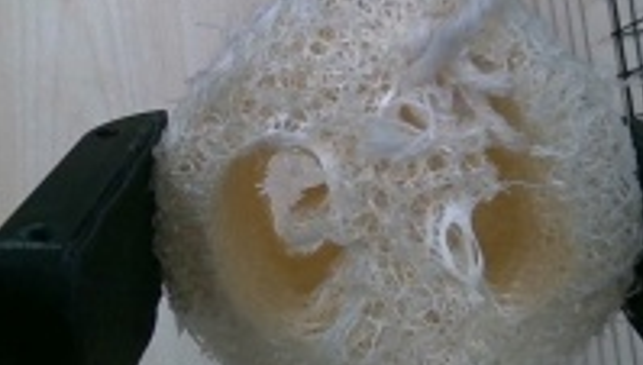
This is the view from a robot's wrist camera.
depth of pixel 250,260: 77 mm.
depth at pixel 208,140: 73 mm.
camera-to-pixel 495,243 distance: 76 mm.
